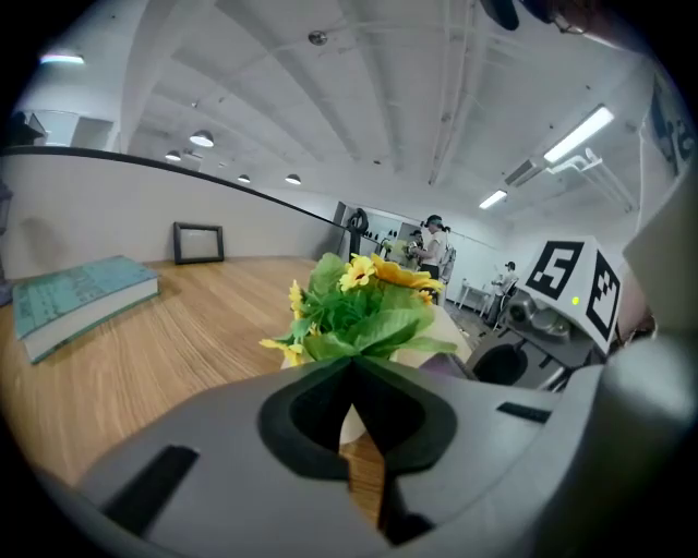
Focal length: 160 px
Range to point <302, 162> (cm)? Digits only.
525.1

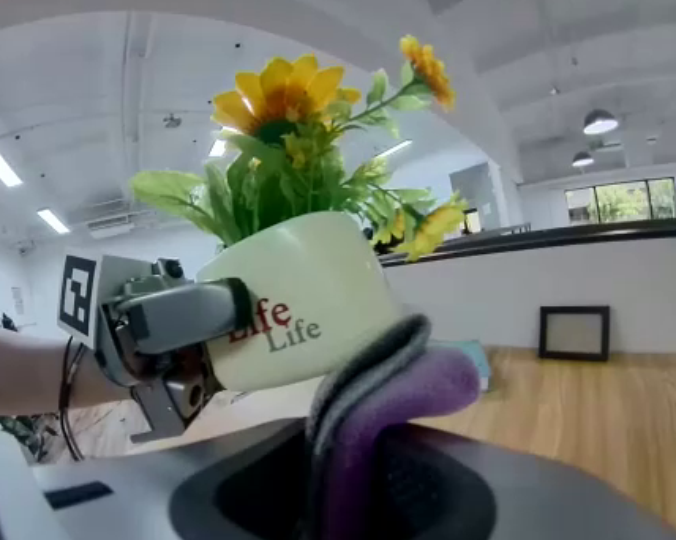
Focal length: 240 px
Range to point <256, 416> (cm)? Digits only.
44.6

